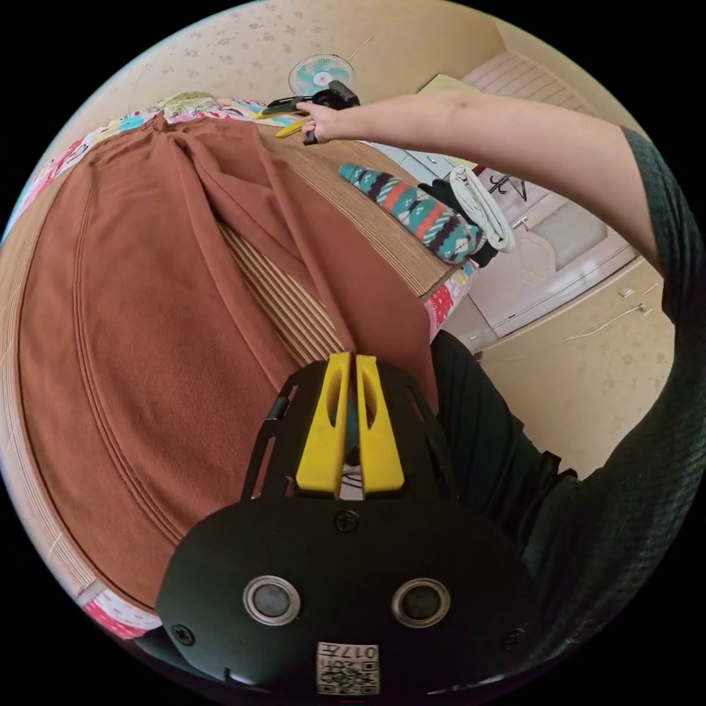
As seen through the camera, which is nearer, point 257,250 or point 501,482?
point 257,250

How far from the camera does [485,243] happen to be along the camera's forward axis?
570 millimetres

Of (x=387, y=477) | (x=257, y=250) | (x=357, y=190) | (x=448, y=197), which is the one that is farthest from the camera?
(x=448, y=197)

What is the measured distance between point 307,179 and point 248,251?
0.281 meters

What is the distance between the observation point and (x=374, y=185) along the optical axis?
1.261 ft

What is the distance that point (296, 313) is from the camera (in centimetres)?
18.1

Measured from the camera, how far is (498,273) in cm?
188.0

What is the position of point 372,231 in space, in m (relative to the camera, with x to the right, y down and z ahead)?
(0.031, -0.234, 0.332)

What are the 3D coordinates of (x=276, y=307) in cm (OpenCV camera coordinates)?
(-7.1, -4.7, 17.4)

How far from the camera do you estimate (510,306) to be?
1.962 m

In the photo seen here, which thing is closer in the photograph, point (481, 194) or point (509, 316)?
point (481, 194)

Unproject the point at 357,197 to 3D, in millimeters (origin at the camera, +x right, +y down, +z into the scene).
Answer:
(3, -360, 375)

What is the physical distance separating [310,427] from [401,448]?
1.41 inches

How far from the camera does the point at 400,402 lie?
9.0 cm

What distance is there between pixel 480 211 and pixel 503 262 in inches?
70.96

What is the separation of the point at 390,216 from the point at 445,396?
0.415 m

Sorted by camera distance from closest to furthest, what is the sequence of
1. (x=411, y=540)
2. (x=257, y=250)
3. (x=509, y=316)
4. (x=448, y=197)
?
1. (x=411, y=540)
2. (x=257, y=250)
3. (x=448, y=197)
4. (x=509, y=316)

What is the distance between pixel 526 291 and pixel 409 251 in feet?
7.602

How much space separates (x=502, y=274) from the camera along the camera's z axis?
6.084 feet

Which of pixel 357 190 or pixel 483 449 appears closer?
pixel 483 449

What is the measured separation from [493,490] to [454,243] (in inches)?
19.77

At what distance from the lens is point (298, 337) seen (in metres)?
0.174

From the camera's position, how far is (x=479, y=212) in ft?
1.762
